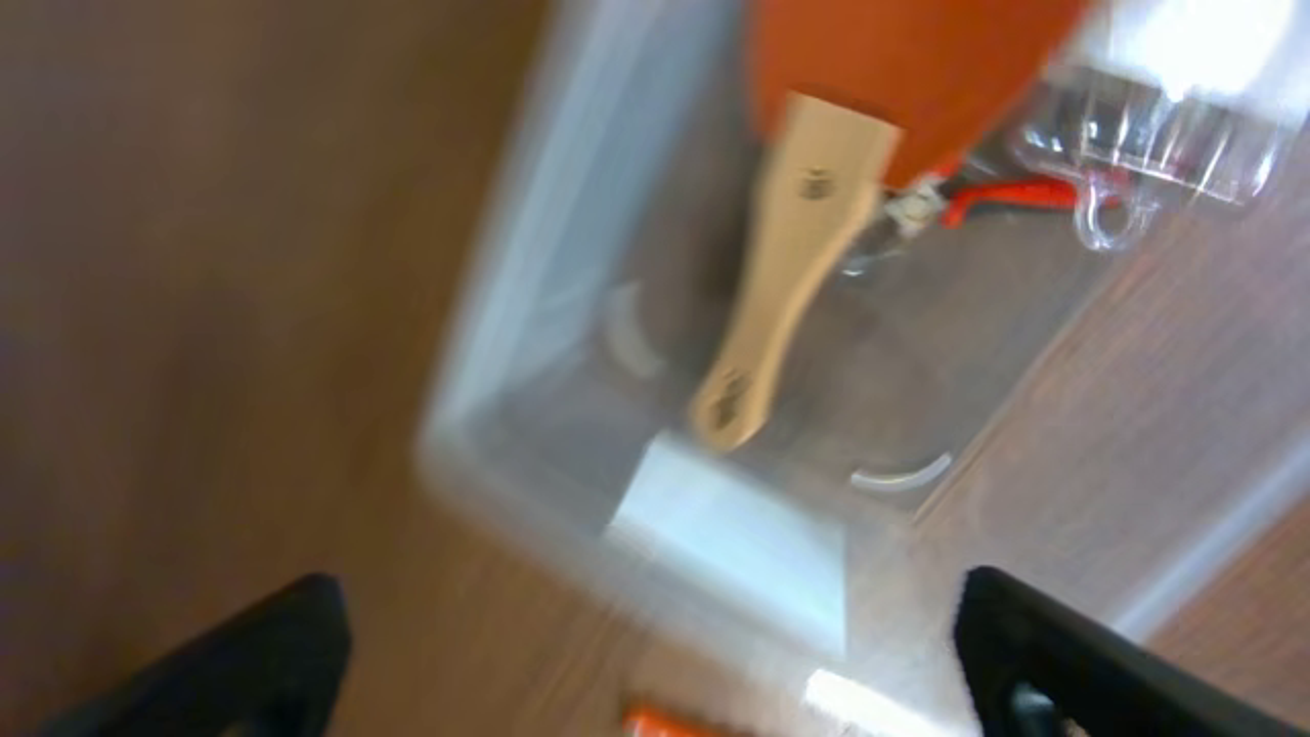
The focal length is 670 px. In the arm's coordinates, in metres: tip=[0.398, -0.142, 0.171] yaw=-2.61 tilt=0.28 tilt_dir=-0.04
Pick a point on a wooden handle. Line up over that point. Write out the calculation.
Wooden handle: at (815, 185)
Spot straight below the gripper: (755, 338)
Error right in the image ≈ 0.016 m
Error up in the image ≈ 0.053 m
Image right, in the arm's axes = (cos(yaw), sin(yaw)) = (cos(-2.61), sin(-2.61)) = (-0.862, -0.507)
Image up, in the arm's axes = (-sin(yaw), cos(yaw)) = (0.507, -0.862)
Move = error right × image right + error up × image up = 0.016 × (-0.862, -0.507) + 0.053 × (0.507, -0.862) = (0.013, -0.054) m
Target = tip + move = (0.398, -0.142) + (0.013, -0.054) = (0.411, -0.196) m
Distance to move = √(0.013² + (-0.054)²) = 0.056 m
Lined up already (within 0.02 m)? 0.056 ≥ 0.02, so no
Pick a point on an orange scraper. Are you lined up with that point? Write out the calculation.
Orange scraper: at (889, 78)
Spot straight below the gripper: (755, 338)
Error right in the image ≈ 0.036 m
Error up in the image ≈ 0.085 m
Image right, in the arm's axes = (cos(yaw), sin(yaw)) = (cos(-2.61), sin(-2.61)) = (-0.862, -0.507)
Image up, in the arm's axes = (-sin(yaw), cos(yaw)) = (0.507, -0.862)
Move = error right × image right + error up × image up = 0.036 × (-0.862, -0.507) + 0.085 × (0.507, -0.862) = (0.012, -0.092) m
Target = tip + move = (0.398, -0.142) + (0.012, -0.092) = (0.410, -0.234) m
Distance to move = √(0.012² + (-0.092)²) = 0.093 m
Lined up (within 0.02 m)? 0.093 ≥ 0.02, so no
